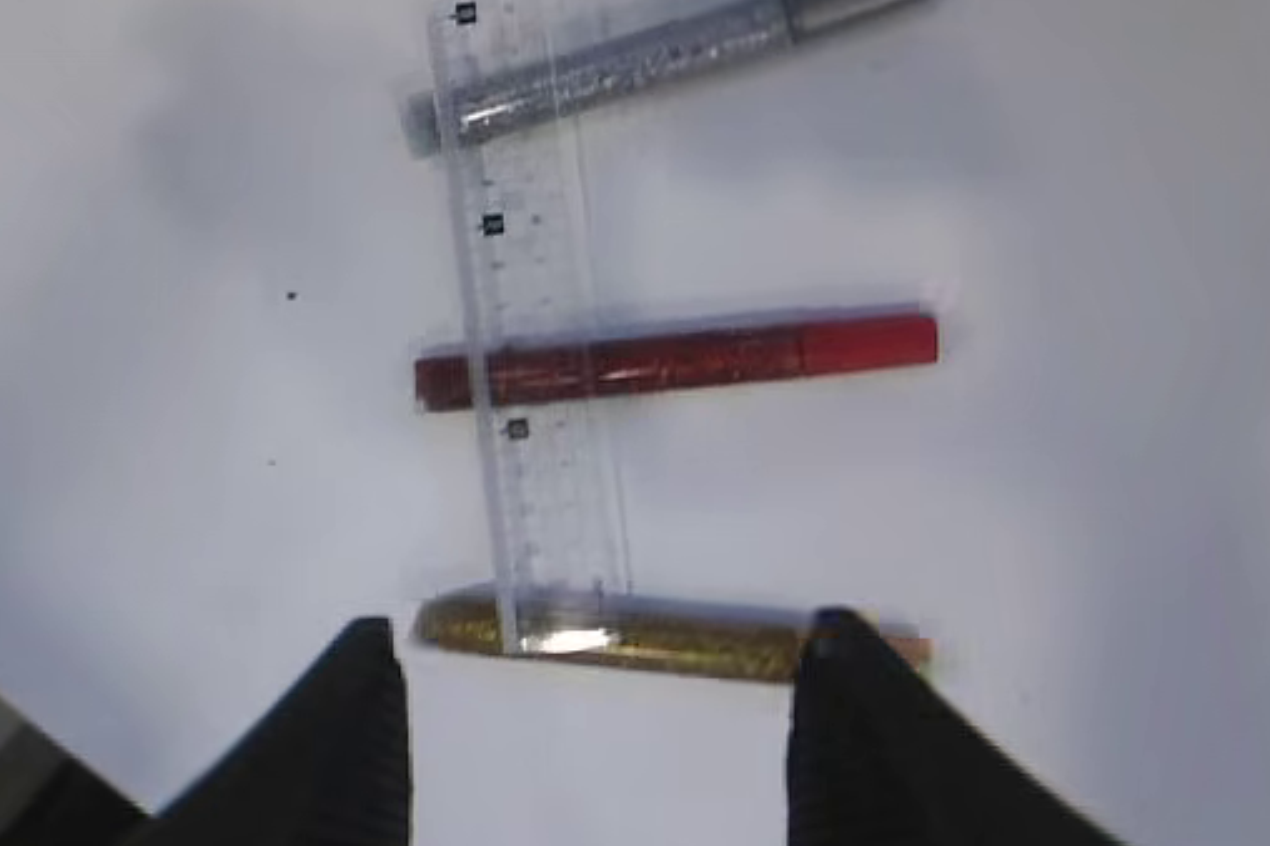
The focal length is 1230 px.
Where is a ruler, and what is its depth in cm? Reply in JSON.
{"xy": [517, 181], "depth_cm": 30.7}
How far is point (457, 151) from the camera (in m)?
0.303
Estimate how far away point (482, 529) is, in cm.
32.1
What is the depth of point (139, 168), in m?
0.326
